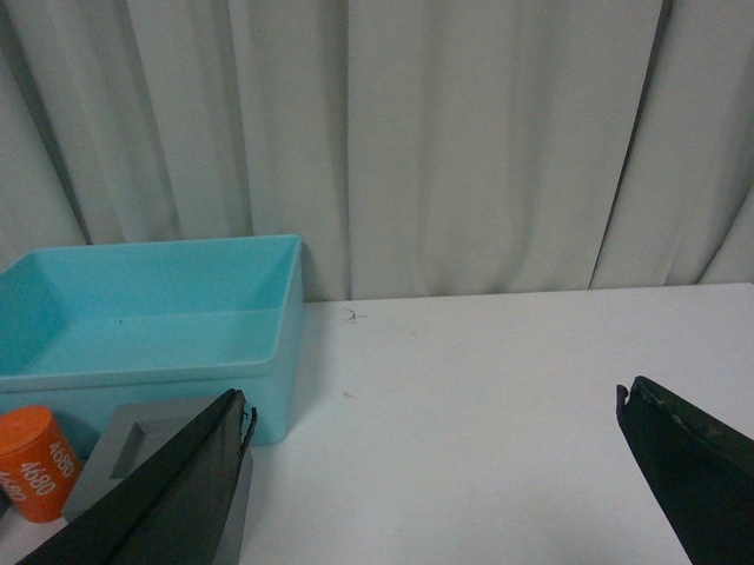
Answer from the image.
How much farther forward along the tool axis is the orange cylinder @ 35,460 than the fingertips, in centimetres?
about 14.8 cm

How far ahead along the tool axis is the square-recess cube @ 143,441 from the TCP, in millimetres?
about 160 mm

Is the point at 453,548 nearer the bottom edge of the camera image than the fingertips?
yes

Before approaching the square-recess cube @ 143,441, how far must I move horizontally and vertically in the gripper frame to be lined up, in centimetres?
17.9 cm left and 19.7 cm down

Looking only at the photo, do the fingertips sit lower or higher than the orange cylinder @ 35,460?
higher

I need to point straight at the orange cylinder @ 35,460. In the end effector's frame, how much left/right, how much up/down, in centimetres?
25.2 cm left and 20.2 cm down

